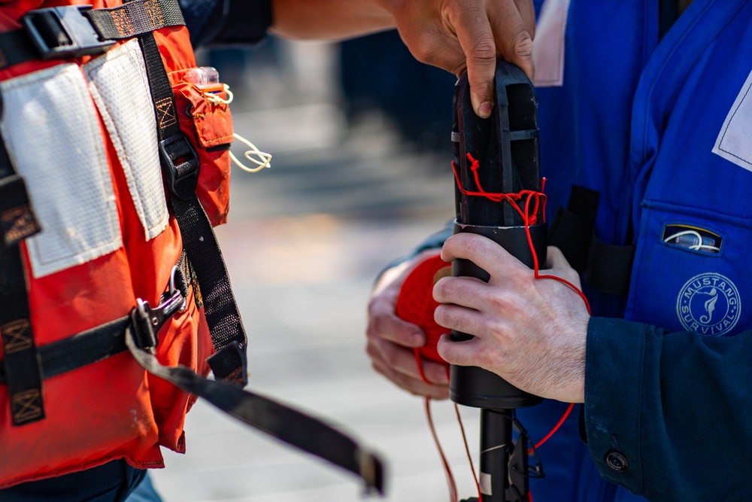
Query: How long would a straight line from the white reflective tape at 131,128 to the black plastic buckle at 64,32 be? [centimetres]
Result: 10.3 centimetres.
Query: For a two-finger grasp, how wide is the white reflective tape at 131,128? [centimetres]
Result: 4.2 centimetres.
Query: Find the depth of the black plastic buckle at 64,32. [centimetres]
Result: 104.3 centimetres.
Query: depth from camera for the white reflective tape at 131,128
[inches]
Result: 43.0 inches.
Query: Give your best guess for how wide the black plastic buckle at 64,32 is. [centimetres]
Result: 4.7 centimetres.
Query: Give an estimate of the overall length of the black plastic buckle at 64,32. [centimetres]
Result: 8.2 centimetres.
